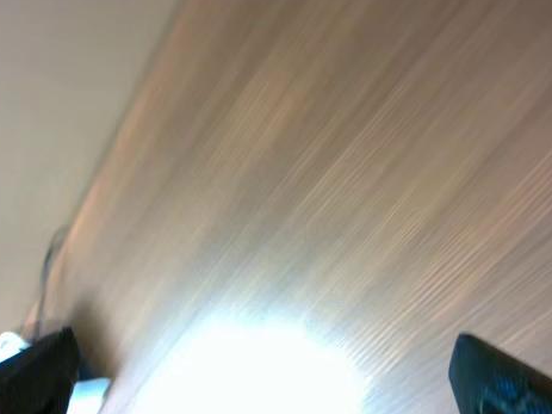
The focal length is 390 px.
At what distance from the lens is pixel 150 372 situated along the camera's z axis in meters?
0.423

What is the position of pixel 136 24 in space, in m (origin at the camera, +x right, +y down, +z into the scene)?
(-0.145, -0.189, 0.395)

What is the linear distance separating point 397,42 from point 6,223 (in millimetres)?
458

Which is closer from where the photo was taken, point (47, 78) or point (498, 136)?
point (498, 136)

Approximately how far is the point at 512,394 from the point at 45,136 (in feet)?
1.494

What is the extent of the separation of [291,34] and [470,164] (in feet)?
0.620

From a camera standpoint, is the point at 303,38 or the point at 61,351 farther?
the point at 303,38

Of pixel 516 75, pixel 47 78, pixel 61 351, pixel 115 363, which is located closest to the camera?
pixel 61 351

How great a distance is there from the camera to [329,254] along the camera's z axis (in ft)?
1.055

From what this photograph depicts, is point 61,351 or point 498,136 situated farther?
point 498,136

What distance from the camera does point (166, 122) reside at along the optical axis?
420mm

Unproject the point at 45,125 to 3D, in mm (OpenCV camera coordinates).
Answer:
(-242, -85, 397)

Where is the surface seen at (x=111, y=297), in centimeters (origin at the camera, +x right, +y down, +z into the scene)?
(-19.9, 11.0, 46.0)

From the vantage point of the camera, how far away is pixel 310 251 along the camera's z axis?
12.98 inches

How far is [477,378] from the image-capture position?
8.4cm

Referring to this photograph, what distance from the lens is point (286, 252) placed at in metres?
0.342

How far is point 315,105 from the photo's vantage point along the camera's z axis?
33.2 cm

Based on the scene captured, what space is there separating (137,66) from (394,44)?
279mm

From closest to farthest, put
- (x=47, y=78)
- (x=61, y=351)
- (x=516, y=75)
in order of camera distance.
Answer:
(x=61, y=351)
(x=516, y=75)
(x=47, y=78)

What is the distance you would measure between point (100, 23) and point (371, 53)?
260 mm

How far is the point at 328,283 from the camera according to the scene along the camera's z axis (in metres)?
0.321

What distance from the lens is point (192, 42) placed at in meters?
0.404

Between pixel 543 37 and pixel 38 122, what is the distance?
0.440 metres
